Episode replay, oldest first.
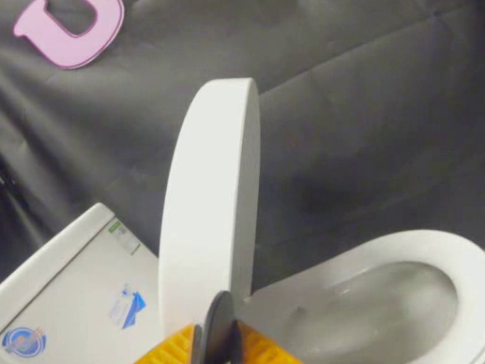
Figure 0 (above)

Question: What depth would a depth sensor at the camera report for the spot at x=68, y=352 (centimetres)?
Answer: 20.7 centimetres

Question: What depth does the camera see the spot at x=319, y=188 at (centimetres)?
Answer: 58.3 centimetres

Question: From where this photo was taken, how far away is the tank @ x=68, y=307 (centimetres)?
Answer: 24.1 centimetres

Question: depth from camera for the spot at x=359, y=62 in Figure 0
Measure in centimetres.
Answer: 48.6 centimetres

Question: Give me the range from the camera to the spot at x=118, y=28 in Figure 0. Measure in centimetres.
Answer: 50.6 centimetres

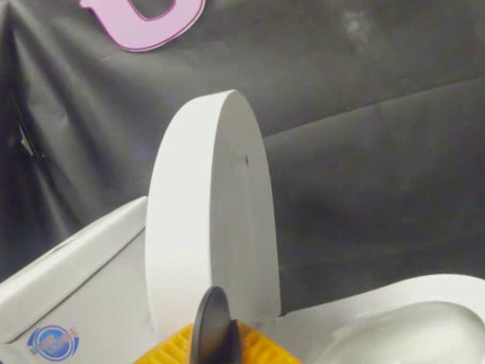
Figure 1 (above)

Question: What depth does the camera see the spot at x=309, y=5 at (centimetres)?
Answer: 47.6 centimetres

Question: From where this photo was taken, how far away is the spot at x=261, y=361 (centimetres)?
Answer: 9.7 centimetres

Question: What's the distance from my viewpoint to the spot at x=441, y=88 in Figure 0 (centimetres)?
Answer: 48.2 centimetres

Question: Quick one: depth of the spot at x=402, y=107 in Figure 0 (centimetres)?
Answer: 50.4 centimetres

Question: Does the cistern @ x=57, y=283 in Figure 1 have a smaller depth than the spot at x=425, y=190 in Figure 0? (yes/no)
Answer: Yes

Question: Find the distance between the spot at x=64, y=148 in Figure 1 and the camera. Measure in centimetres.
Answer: 58.7 centimetres

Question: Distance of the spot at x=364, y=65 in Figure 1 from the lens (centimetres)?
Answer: 48.8 centimetres

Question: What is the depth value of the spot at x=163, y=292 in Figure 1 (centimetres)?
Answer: 13.1 centimetres

